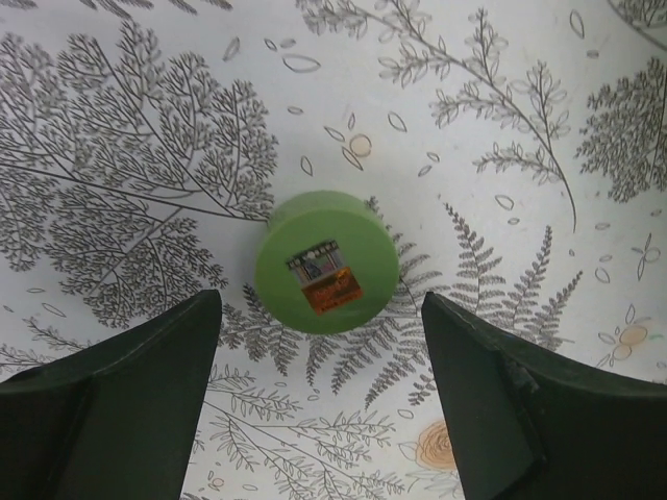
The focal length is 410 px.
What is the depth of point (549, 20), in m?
0.125
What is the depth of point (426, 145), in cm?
13.9
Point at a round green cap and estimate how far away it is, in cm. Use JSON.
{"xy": [327, 259], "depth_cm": 13.4}
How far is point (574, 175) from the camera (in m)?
0.148
